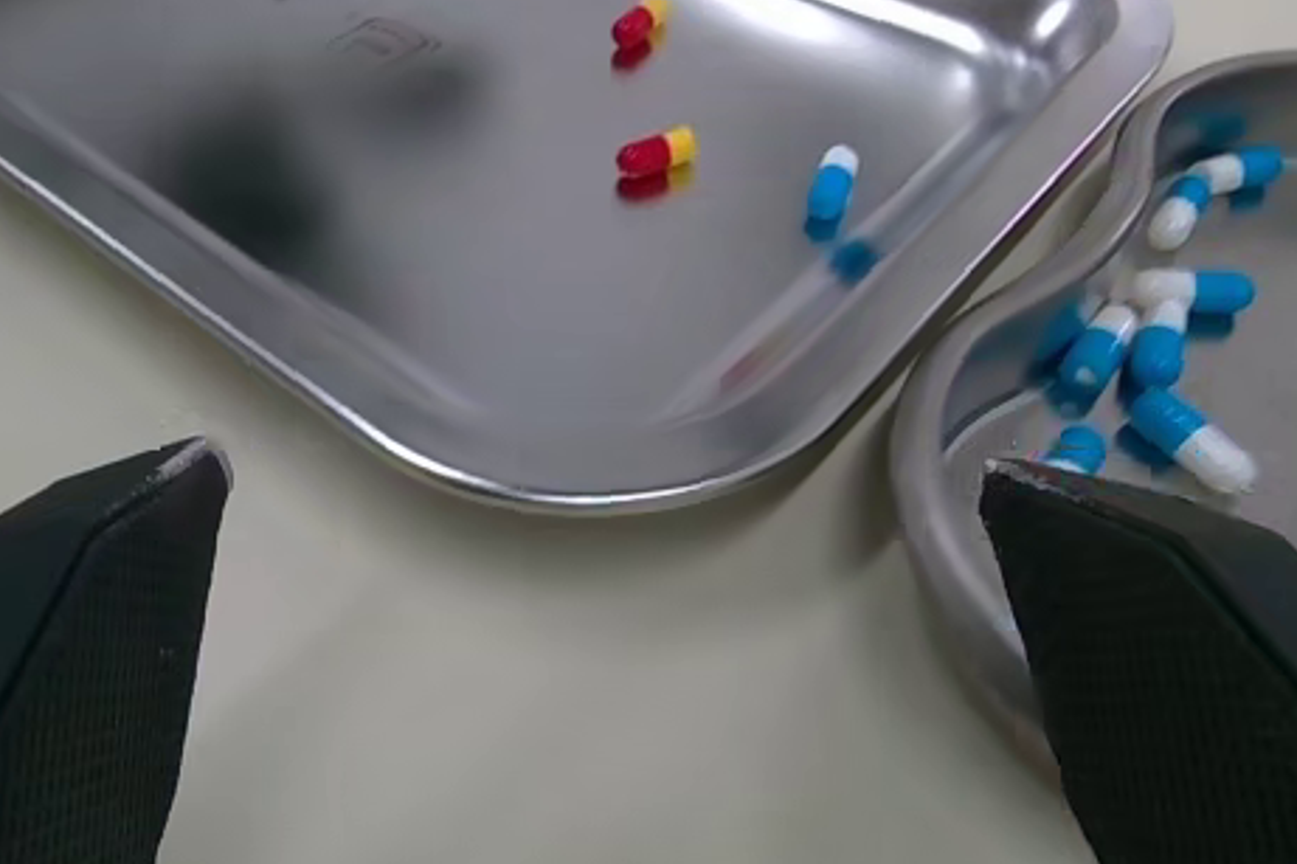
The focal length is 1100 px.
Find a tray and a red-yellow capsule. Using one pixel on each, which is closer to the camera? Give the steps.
Tray: pixel (637, 336), depth ≈ 20.4 cm
Red-yellow capsule: pixel (668, 150), depth ≈ 23.1 cm
Compare the depths: 20.4 < 23.1
Closer: tray
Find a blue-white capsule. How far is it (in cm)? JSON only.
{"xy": [1168, 420], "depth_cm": 17.4}
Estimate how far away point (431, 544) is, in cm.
17.3
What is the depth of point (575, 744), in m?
0.150
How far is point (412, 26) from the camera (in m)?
0.280
